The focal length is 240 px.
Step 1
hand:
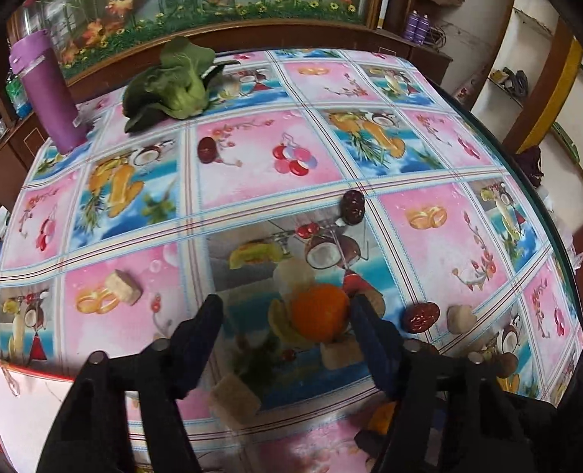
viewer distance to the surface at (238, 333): 13 centimeters
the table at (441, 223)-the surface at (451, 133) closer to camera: the table at (441, 223)
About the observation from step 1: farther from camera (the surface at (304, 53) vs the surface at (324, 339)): the surface at (304, 53)
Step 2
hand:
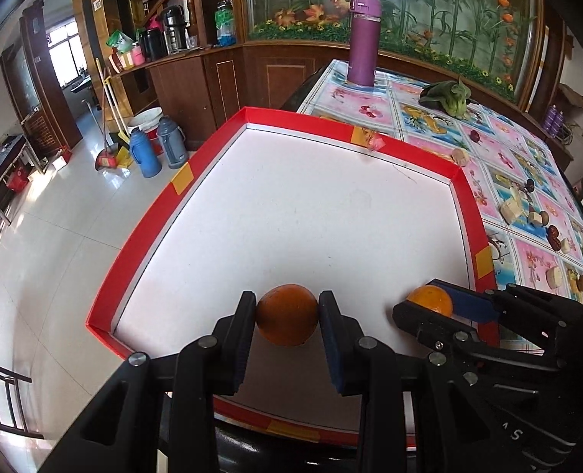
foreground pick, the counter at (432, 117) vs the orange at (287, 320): the orange
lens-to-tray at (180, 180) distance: 17 centimeters
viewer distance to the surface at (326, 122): 23 centimeters
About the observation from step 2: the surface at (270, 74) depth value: 113 centimeters
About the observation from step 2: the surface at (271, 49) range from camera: 99 centimeters
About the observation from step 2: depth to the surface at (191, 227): 17 centimeters
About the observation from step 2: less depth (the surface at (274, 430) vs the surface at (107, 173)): the surface at (274, 430)
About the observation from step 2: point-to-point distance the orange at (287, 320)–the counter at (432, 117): 45 centimeters
